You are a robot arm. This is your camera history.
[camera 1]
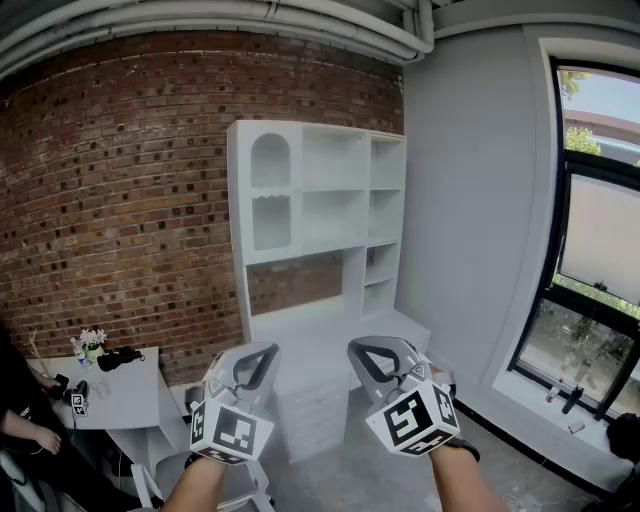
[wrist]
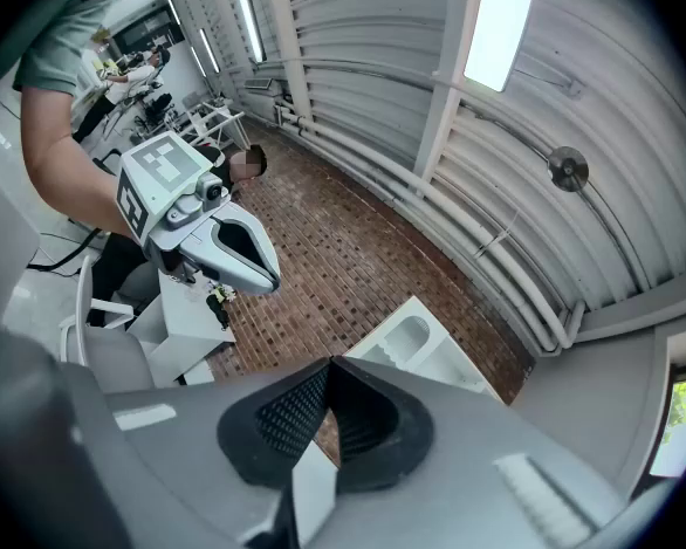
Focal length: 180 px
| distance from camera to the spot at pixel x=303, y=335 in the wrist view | 1.29 m |
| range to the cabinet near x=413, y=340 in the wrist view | 1.16 m |
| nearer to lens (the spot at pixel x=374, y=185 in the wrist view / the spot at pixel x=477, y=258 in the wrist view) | the spot at pixel x=477, y=258 in the wrist view |
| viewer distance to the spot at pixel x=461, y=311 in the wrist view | 1.28 m |
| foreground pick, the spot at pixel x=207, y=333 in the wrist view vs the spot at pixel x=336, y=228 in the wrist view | the spot at pixel x=207, y=333 in the wrist view |
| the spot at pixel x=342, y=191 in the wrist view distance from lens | 1.80 m |
